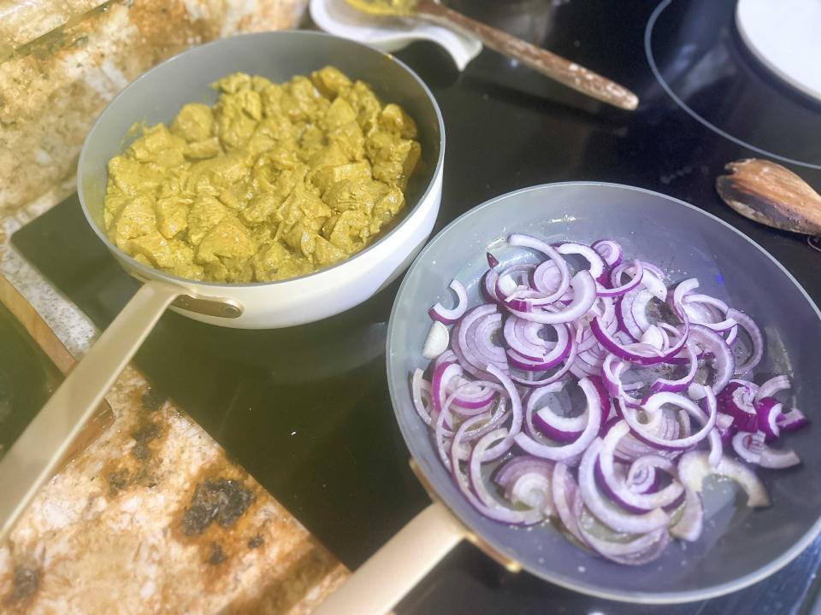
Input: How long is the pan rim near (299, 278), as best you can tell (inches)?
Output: I'd guess 10.0 inches.
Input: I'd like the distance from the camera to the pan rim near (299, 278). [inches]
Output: Its depth is about 20.1 inches.
